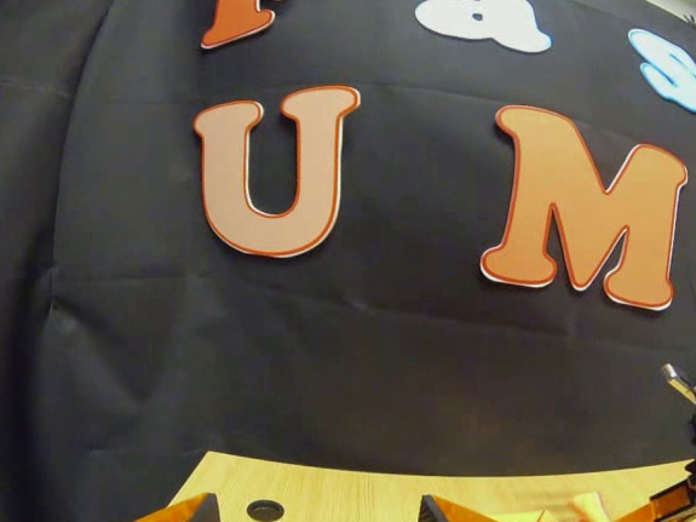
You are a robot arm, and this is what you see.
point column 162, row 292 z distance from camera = 64.2 centimetres
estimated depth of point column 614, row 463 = 55.5 centimetres
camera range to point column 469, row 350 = 59.0 centimetres
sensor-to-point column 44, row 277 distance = 55.0 centimetres
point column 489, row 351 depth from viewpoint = 58.4 centimetres
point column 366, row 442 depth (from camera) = 62.8 centimetres
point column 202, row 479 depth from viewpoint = 51.7 centimetres
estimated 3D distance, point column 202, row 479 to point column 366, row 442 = 30.5 centimetres
